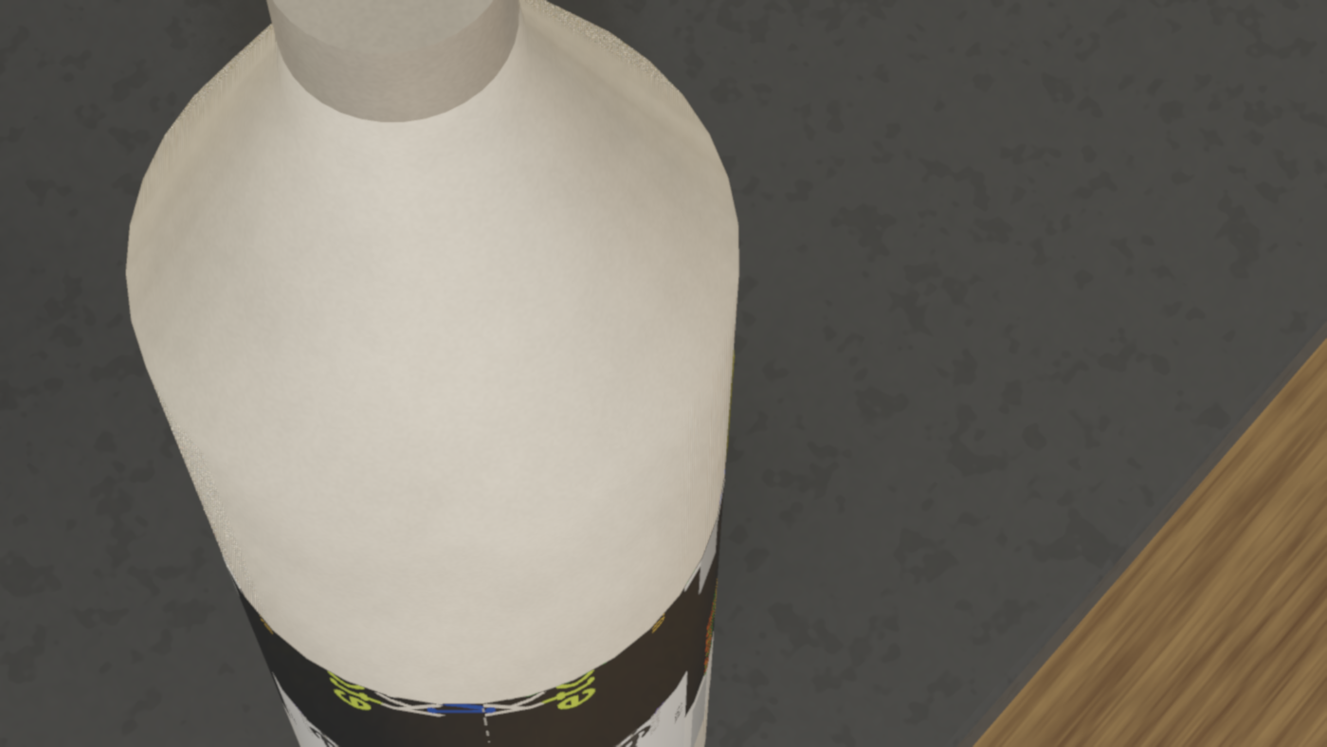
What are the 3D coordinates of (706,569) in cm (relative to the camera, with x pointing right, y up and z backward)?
(0.7, -3.4, -46.3)

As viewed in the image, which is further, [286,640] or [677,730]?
[677,730]

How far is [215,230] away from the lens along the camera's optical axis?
35.6cm

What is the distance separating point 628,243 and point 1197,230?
321 mm

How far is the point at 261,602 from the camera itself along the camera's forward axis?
43.3cm

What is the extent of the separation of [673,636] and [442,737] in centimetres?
4.3

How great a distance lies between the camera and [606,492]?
0.375 meters

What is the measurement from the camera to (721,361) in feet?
1.273

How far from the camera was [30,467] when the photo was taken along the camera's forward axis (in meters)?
0.623

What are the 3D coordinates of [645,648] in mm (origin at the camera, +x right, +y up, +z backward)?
(-3, -46, -452)

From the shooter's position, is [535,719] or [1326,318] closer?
[535,719]

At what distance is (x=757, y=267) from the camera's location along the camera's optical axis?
2.117 ft

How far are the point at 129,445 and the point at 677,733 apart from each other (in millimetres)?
172

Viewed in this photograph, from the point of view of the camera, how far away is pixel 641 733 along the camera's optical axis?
0.494 m

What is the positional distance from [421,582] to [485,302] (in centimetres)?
5.7

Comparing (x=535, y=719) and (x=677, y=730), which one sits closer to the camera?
(x=535, y=719)

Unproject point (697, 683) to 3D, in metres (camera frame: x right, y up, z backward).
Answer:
(0.006, -0.059, -0.515)

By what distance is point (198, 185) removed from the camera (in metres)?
0.360

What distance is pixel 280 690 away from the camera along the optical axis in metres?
0.503

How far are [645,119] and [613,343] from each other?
0.104 ft

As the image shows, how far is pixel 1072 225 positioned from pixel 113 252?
0.231 metres

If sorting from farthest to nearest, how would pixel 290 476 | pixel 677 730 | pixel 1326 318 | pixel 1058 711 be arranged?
1. pixel 1058 711
2. pixel 1326 318
3. pixel 677 730
4. pixel 290 476

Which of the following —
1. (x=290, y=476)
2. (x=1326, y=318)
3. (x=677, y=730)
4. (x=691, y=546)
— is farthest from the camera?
(x=1326, y=318)
